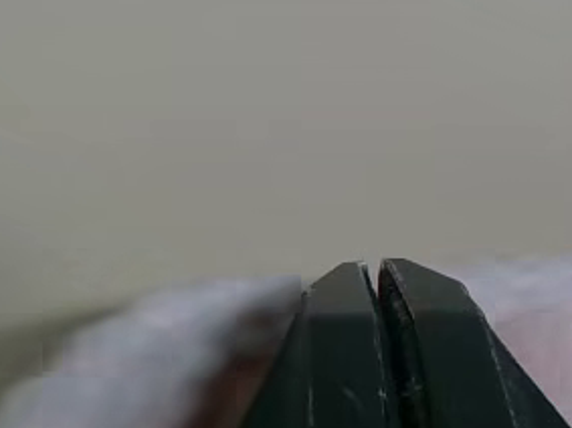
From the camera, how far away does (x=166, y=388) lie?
0.300 feet

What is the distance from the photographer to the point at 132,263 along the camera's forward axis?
0.335 ft

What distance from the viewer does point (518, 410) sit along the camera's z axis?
6.7 cm

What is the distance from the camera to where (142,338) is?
94mm

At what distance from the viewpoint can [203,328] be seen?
0.097 metres

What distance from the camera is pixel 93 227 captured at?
0.108 metres

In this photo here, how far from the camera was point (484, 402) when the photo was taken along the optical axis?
0.067 metres

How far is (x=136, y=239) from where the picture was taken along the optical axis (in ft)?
0.349

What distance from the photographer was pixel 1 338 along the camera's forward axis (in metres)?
0.093
